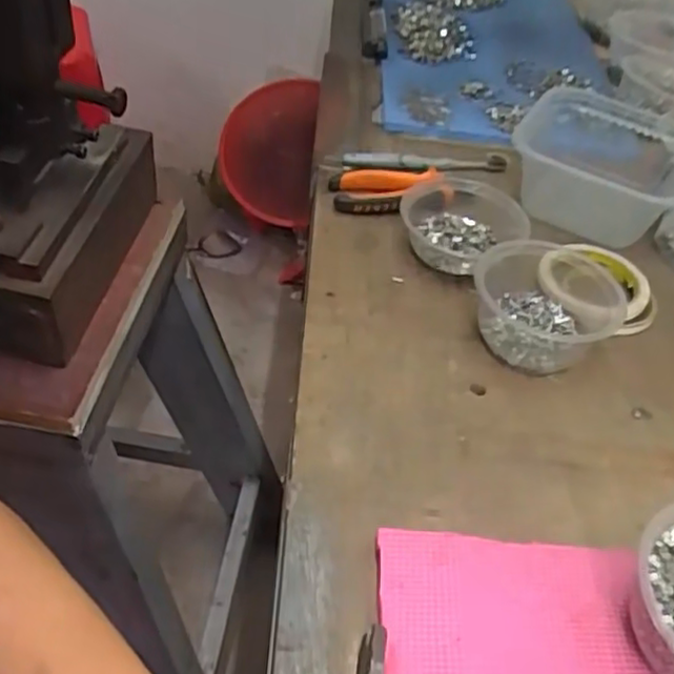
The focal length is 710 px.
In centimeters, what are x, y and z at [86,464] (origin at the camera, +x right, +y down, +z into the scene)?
(-20.3, 10.3, 57.4)

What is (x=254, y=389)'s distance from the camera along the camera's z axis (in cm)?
143.2

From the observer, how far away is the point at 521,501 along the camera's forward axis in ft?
1.570

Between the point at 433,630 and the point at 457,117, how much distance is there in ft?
1.980

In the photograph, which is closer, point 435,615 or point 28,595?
point 28,595

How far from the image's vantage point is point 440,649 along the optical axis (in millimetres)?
395

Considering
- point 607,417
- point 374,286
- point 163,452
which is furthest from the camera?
point 163,452

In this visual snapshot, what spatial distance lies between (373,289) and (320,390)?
0.394 ft

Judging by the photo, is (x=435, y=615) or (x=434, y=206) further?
(x=434, y=206)

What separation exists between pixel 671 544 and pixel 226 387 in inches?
24.76

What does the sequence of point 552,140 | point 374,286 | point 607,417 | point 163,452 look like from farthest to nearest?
point 163,452 → point 552,140 → point 374,286 → point 607,417

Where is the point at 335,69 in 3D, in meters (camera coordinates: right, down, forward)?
(-0.001, -0.335, 0.886)

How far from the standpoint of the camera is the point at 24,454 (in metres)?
0.564

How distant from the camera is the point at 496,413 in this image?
1.739ft

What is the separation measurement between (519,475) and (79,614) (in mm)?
295

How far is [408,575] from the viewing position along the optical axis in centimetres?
42.1

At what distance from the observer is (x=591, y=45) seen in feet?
3.411

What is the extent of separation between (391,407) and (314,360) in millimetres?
74

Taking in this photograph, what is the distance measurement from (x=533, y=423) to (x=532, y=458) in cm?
3.1

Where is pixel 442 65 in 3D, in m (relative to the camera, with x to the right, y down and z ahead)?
(0.137, -0.353, 0.918)

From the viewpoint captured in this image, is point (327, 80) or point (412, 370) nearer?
point (412, 370)

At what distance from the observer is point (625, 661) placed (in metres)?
0.402

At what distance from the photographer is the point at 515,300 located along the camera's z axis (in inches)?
23.47
